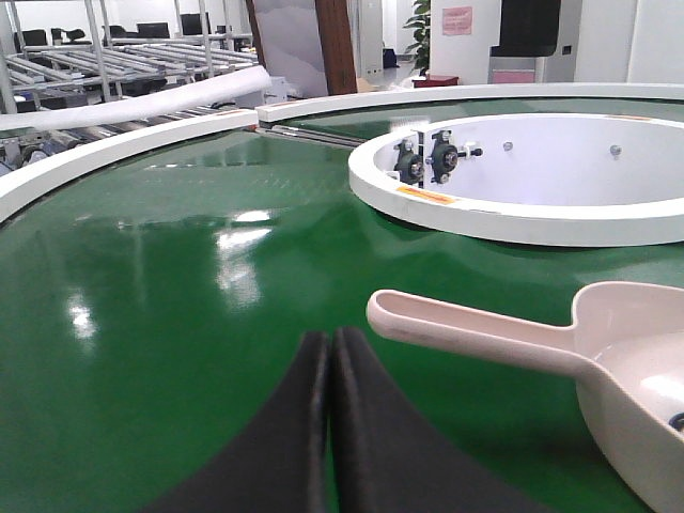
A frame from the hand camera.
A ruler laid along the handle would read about 12.1 cm.
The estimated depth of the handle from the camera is 27.9 cm.
